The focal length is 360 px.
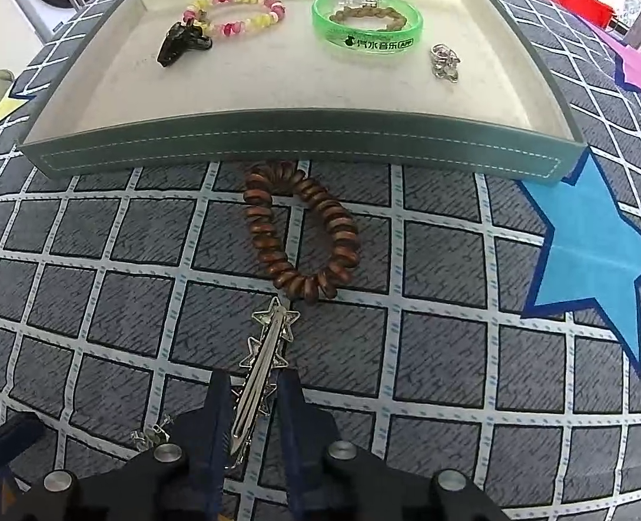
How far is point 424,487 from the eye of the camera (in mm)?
70

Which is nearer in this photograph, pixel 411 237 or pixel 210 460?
pixel 210 460

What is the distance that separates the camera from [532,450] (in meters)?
0.113

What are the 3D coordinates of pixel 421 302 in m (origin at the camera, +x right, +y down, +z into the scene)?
(0.040, 0.016, 0.138)

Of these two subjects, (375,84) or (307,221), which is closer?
(307,221)

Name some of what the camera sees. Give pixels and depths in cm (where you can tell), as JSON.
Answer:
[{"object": "green tray", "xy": [296, 144], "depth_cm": 15.3}, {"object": "pastel bead bracelet", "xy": [238, 12]}, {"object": "silver star hair clip", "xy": [268, 356], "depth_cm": 12.6}, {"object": "black clip", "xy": [182, 41], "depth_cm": 19.2}, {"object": "green bangle", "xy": [370, 37]}, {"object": "brown bead bracelet", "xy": [302, 232]}]

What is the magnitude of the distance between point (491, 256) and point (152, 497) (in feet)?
0.491

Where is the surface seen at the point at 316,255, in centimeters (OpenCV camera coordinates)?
(-0.2, -0.2, 14.5)

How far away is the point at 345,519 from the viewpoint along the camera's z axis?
0.063 meters

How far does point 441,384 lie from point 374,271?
5.1 centimetres

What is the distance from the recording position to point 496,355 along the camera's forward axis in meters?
0.129

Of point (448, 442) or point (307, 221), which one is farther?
point (307, 221)

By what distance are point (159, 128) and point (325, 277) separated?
9.5cm

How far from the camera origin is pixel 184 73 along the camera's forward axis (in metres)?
0.194

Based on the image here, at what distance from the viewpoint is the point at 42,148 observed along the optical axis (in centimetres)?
14.1

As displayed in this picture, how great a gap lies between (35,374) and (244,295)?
109mm

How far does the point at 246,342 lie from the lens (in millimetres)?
132

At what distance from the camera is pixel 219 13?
8.84 inches
